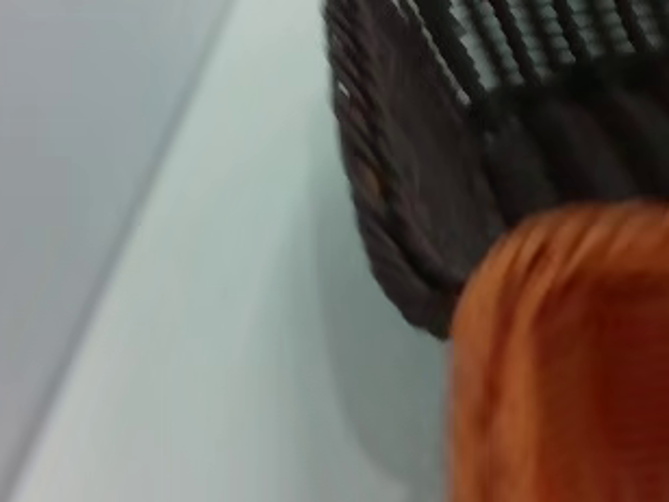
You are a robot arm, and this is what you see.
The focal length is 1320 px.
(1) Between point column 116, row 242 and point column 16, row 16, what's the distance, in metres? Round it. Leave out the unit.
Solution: 0.10
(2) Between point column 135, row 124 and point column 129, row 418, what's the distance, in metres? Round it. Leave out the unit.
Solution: 0.13
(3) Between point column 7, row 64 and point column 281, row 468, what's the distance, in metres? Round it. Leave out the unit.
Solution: 0.17
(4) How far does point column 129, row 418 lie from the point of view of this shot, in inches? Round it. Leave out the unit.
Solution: 19
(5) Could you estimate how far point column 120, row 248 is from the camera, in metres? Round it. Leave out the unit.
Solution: 0.52
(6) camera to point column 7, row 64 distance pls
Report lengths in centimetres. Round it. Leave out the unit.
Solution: 46
